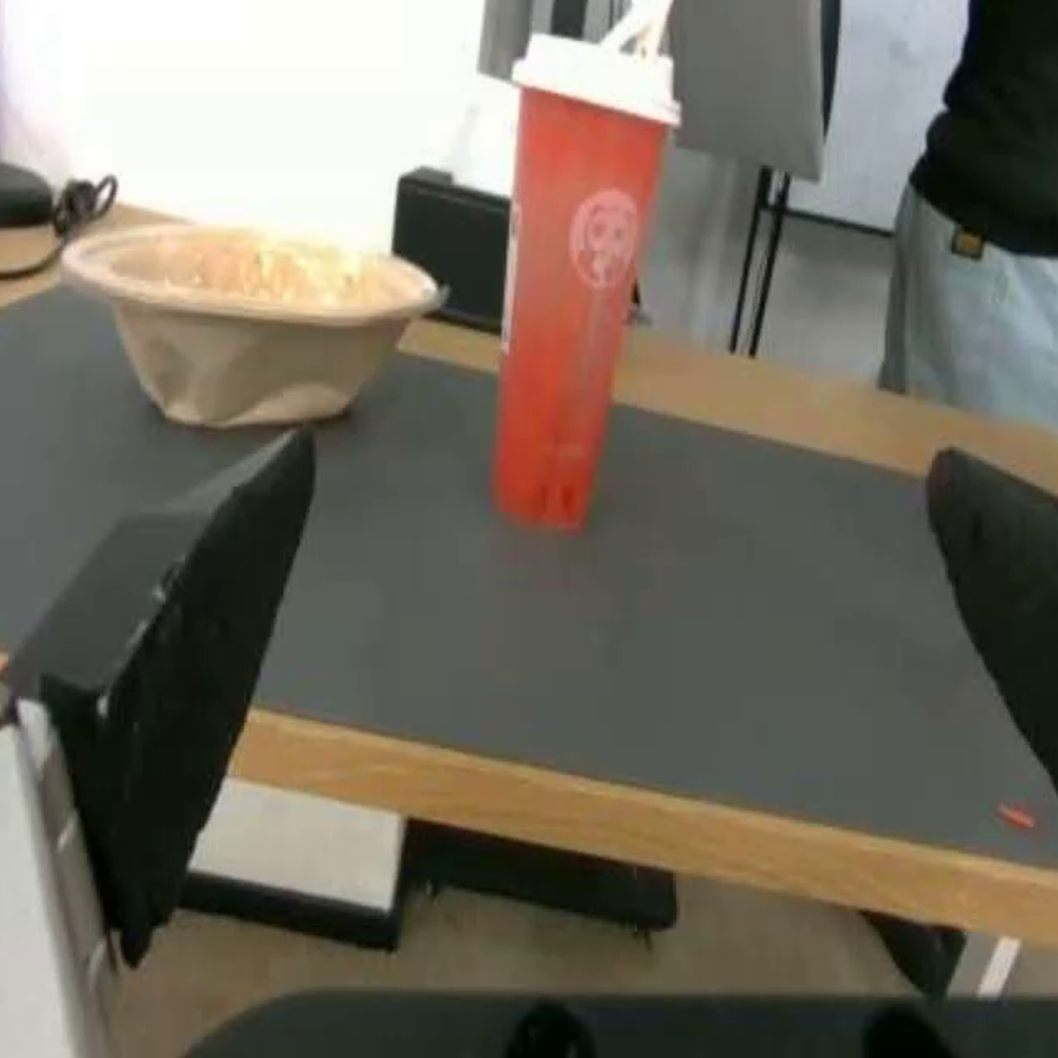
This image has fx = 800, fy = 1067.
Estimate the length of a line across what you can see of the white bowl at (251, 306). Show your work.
Actual span: about 12.6 cm
Edge pixels: (241, 423), (258, 232)
Span in the image = sqrt((258 - 241)^2 + (423 - 232)^2) = 192 px
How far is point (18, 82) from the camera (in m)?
0.891
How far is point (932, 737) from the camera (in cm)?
36.0
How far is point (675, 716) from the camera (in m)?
0.339
